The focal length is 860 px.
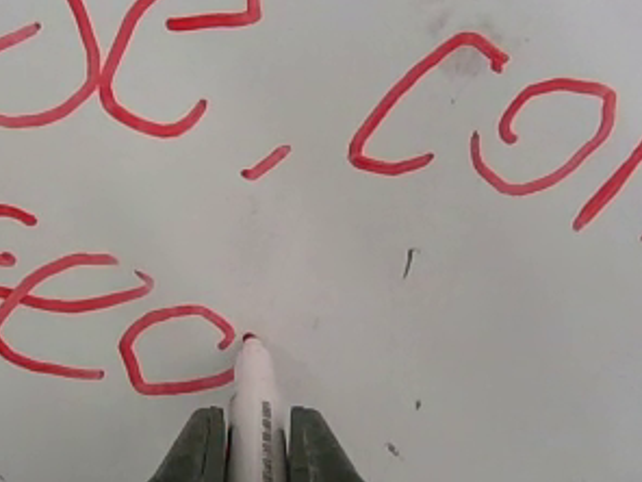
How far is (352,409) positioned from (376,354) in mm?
14

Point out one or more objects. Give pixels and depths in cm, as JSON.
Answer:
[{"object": "whiteboard", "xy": [530, 374], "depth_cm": 17.7}, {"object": "marker", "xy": [250, 378], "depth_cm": 15.4}]

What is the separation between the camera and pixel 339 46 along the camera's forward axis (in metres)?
0.165

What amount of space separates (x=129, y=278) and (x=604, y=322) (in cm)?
9.8

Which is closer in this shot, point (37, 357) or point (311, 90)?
point (311, 90)

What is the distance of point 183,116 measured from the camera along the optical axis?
16.9 cm

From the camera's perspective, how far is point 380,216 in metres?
0.171

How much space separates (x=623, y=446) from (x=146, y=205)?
113 mm

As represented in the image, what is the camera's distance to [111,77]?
0.168 meters

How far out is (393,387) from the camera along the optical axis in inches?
7.06

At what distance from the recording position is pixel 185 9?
164mm

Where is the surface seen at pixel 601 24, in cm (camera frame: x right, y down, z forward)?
(5.1, -3.9, 16.3)

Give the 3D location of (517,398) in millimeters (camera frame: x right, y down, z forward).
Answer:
(41, 33, 179)

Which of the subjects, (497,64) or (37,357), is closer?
(497,64)

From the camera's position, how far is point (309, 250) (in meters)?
0.174

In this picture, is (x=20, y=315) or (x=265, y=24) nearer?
(x=265, y=24)

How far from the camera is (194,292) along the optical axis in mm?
179

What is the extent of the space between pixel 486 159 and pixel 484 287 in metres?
0.025
